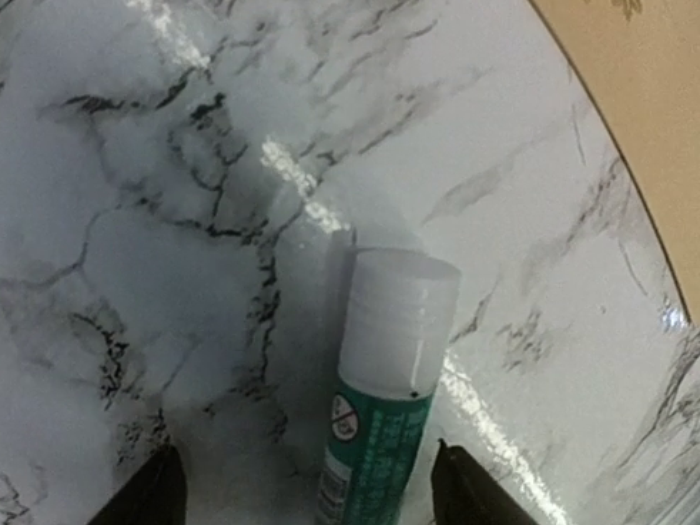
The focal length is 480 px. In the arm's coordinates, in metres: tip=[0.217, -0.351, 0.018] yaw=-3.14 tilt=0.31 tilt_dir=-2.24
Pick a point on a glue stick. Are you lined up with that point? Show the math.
Glue stick: pixel (404, 291)
Going straight down, the gripper lands at: (301, 451)
Gap right in the picture ≈ 0.016 m
Gap up in the picture ≈ 0.043 m
Picture right, in the arm's axes = (cos(yaw), sin(yaw)) = (cos(-3.14), sin(-3.14)) = (-1.000, -0.002)
Picture up, in the arm's axes = (-sin(yaw), cos(yaw)) = (0.002, -1.000)
Move = gap right × picture right + gap up × picture up = 0.016 × (-1.000, -0.002) + 0.043 × (0.002, -1.000) = (-0.016, -0.043) m
Goal = tip + move = (0.217, -0.351) + (-0.016, -0.043) = (0.201, -0.394) m
Distance to move = √((-0.016)² + (-0.043)²) = 0.046 m
Lined up (within 0.02 m)? 0.046 ≥ 0.02, so no
